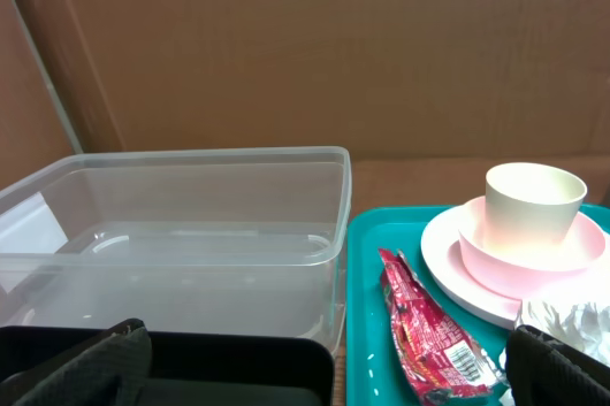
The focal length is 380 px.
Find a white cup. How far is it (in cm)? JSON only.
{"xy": [521, 183], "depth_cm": 31.6}
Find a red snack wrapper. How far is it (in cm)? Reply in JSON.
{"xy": [450, 369], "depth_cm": 25.2}
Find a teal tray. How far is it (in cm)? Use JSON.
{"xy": [387, 228], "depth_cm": 42.5}
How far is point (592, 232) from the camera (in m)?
0.31
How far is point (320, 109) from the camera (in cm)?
59.0
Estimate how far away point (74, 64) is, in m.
0.60
